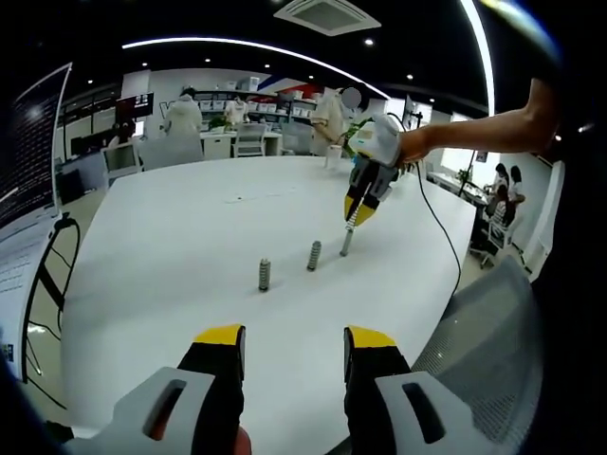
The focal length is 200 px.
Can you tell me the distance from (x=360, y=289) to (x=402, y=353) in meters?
0.136

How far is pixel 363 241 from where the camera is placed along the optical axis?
47.2 cm

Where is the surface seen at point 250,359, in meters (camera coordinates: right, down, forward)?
(-0.057, 0.147, 0.203)

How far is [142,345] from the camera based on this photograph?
0.173 meters

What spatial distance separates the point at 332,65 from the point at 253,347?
5598 mm

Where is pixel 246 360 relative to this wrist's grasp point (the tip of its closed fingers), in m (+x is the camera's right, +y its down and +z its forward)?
(-0.066, 0.089, 0.085)

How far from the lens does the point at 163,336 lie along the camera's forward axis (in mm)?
196

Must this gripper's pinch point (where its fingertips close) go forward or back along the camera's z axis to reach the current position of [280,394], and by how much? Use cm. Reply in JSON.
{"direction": "forward", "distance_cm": 5.4}

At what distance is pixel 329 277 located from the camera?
0.349 meters

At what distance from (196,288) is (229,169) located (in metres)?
0.742

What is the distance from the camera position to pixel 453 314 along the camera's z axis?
0.301m

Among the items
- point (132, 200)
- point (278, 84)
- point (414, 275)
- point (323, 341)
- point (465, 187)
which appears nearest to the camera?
point (323, 341)

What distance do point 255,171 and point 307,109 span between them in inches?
222.21

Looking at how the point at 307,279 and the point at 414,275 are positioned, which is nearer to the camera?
the point at 307,279

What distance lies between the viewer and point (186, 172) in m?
0.790

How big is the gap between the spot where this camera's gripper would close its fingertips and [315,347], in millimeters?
143

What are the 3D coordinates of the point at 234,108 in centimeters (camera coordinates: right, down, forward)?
(-134.7, -270.2, 345.1)

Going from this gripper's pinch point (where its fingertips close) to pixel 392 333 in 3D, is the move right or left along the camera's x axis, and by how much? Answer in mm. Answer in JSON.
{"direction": "right", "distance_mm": 138}

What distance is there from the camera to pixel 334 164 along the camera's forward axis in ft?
3.535

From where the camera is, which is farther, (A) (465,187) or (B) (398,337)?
(A) (465,187)

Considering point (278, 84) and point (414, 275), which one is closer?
point (414, 275)

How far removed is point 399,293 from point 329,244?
18.7 cm

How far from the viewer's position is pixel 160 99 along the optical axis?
337.5 centimetres

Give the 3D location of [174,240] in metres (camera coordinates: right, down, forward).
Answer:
(-0.266, 0.008, 0.370)

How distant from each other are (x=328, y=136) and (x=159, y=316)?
1.680m

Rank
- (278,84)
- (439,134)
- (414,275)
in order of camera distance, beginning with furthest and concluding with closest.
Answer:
1. (278,84)
2. (414,275)
3. (439,134)

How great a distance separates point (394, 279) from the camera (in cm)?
36.5
